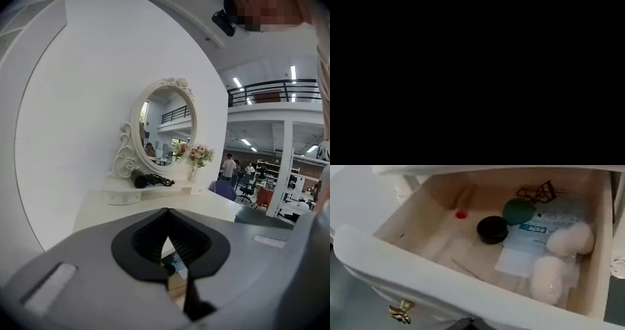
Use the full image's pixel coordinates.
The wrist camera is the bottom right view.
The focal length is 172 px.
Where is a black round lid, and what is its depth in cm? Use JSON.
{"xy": [493, 229], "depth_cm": 27.7}
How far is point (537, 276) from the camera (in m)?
0.192
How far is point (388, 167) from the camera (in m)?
0.319
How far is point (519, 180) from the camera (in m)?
0.323
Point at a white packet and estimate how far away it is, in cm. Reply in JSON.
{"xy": [538, 236], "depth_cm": 24.7}
